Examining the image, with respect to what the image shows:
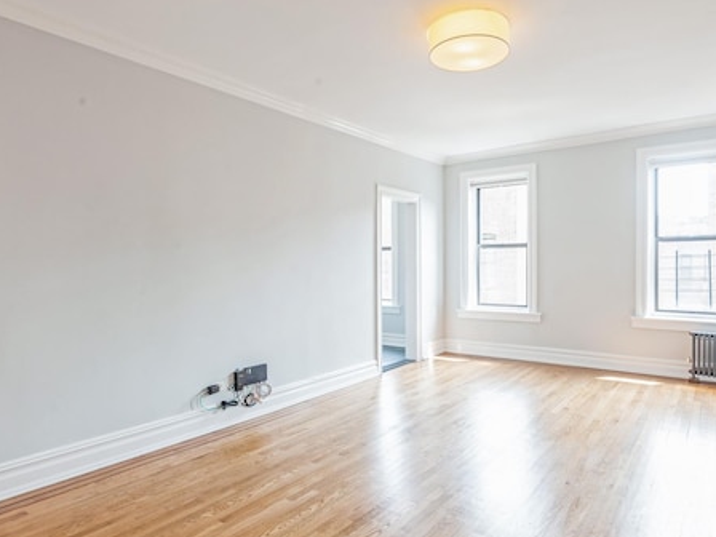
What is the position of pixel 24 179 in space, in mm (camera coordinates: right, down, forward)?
(-1838, -496, 2905)

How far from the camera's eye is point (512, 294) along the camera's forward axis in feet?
20.5

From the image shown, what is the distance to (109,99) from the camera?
10.7 feet

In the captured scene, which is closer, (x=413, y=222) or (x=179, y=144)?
(x=179, y=144)

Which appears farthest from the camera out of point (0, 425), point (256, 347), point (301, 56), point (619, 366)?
point (619, 366)

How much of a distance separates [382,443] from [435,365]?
2592 millimetres

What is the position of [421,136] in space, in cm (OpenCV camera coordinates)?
(73, -150, 550)

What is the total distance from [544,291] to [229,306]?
3781mm

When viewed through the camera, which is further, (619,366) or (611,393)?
(619,366)

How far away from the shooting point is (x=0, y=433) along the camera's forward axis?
284 centimetres

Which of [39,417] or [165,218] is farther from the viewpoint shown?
[165,218]

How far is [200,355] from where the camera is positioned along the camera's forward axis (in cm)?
375

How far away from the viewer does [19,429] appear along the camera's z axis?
2901mm

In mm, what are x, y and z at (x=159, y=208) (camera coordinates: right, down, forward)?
(-1349, -414, 3505)

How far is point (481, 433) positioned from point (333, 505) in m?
1.40

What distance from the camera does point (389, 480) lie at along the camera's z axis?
2.87 metres

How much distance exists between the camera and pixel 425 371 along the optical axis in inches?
221

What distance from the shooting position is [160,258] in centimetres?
352

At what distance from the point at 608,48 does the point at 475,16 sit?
44.4 inches

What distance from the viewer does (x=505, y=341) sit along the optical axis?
615 centimetres

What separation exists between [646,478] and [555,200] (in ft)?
12.1

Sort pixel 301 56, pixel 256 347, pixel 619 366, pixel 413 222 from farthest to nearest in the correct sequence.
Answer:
pixel 413 222
pixel 619 366
pixel 256 347
pixel 301 56

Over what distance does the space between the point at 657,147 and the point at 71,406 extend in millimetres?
5644
